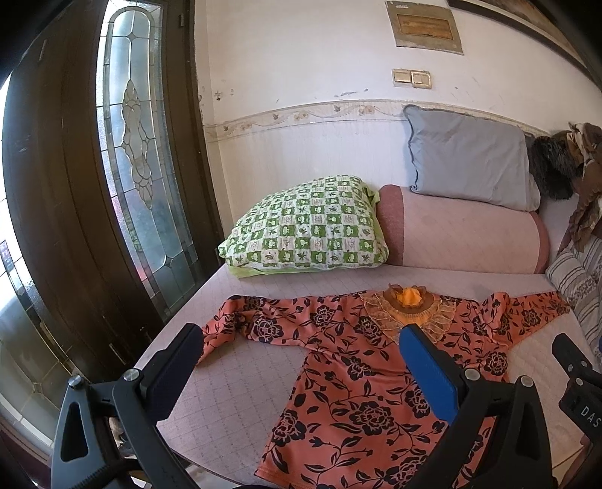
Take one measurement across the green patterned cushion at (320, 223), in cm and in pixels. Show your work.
Real size ~ 49.1 cm
Opposite edges: (232, 230), (376, 219)
Size in the image = sqrt((376 - 232)**2 + (230 - 219)**2) = 144 px
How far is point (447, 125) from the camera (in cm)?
69.4
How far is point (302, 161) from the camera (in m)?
1.036
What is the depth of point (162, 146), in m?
0.765
